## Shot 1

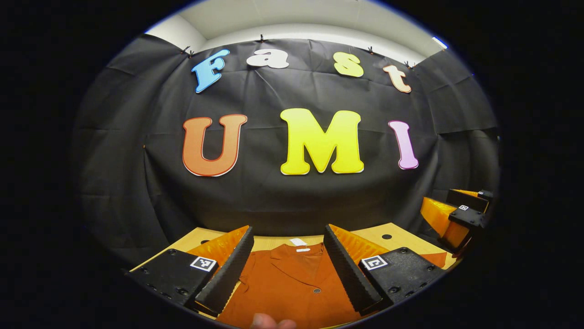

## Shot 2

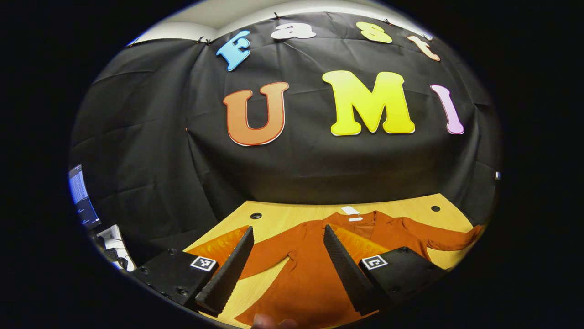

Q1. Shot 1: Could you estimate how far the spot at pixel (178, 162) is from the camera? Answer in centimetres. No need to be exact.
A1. 55 cm.

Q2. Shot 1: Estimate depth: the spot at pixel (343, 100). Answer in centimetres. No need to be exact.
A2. 59 cm.

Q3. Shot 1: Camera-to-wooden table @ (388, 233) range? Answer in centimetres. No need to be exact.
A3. 51 cm.

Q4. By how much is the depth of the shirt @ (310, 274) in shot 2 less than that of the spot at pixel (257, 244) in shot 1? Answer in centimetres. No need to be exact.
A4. 28 cm.

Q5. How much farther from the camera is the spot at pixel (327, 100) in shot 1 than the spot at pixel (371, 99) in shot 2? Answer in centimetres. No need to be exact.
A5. 16 cm.

